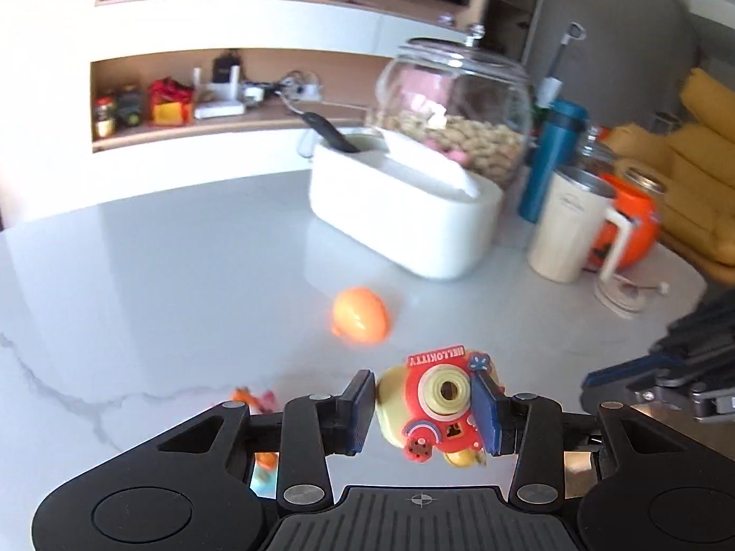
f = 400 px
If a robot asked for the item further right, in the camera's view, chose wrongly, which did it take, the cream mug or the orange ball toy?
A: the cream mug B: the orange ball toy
B
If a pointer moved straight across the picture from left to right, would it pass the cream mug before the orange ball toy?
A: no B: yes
A
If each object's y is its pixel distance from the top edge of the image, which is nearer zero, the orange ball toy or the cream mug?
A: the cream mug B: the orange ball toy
A
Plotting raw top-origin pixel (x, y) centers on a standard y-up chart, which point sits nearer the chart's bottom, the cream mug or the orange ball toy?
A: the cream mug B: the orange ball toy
A
